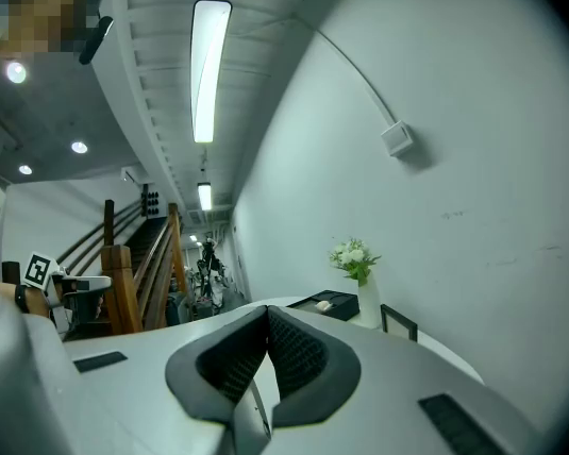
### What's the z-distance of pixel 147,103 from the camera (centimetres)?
Maybe 95.2 cm.

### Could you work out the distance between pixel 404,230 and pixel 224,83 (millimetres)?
About 1709 mm apart.

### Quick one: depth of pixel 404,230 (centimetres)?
Its depth is about 48.4 cm.

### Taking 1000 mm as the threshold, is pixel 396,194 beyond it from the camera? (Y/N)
N.

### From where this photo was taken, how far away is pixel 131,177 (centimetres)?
Somewhere near 322.2 cm.

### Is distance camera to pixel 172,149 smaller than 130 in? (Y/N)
Y.

